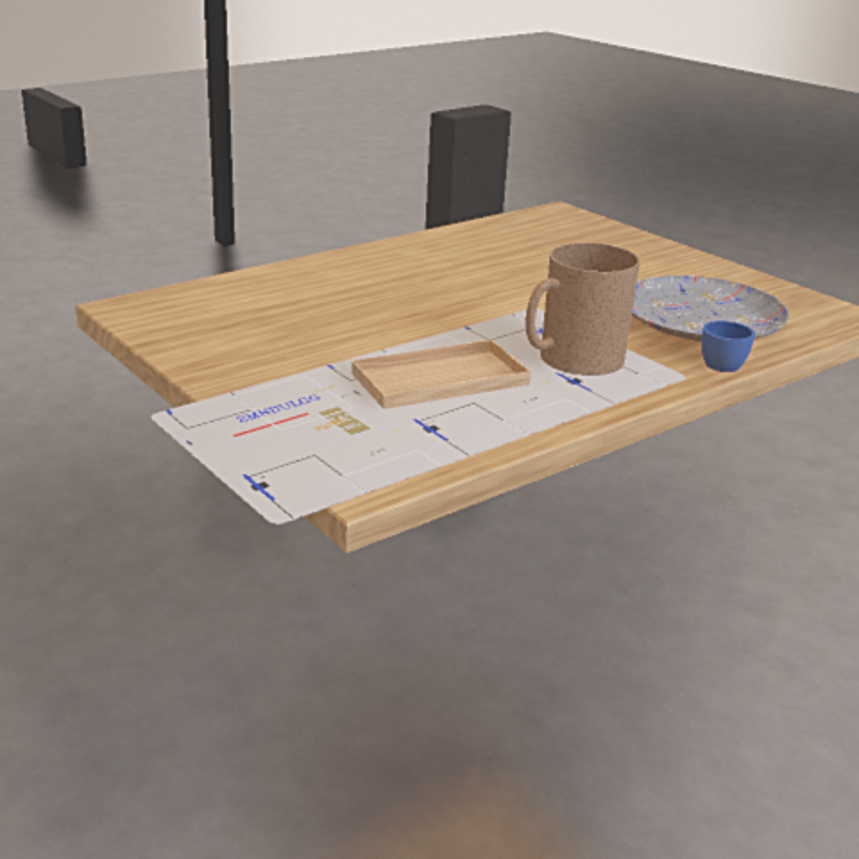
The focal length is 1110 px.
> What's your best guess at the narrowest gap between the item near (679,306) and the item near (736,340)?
Around 0.4 inches.
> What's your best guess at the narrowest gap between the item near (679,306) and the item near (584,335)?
Around 2.2 inches.
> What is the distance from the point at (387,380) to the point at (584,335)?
Around 7.8 inches.
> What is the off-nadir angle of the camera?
Around 62 degrees.
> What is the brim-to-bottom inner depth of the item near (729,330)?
Around 1.5 inches.
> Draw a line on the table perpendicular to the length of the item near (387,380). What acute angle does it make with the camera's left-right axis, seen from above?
Around 64 degrees.
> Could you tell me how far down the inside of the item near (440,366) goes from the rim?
Around 0.5 inches.
